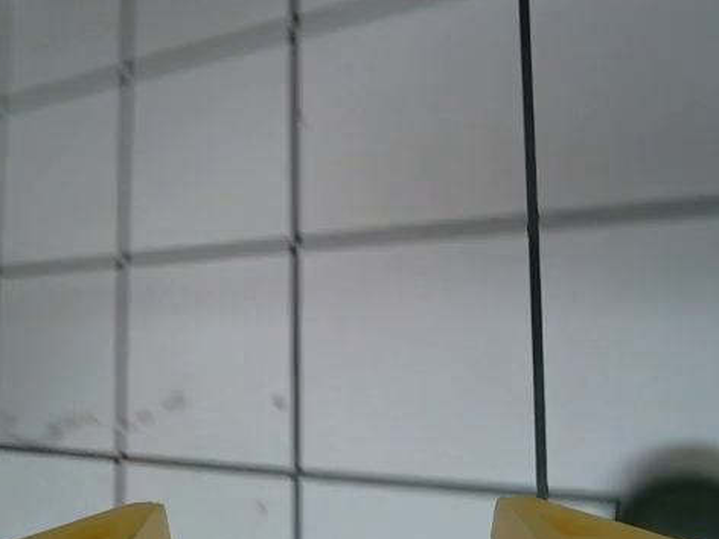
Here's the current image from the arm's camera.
If the black case at 698,509 were nudged toward the picture's centre line, which way would it travel, left or right? left
From the point of view of a person staring straight into this camera, is the black case at 698,509 toward their right or left? left
